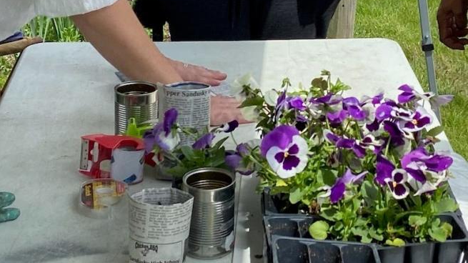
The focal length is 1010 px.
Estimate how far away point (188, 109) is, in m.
1.974
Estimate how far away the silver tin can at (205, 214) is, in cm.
165.7
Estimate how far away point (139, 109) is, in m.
2.047
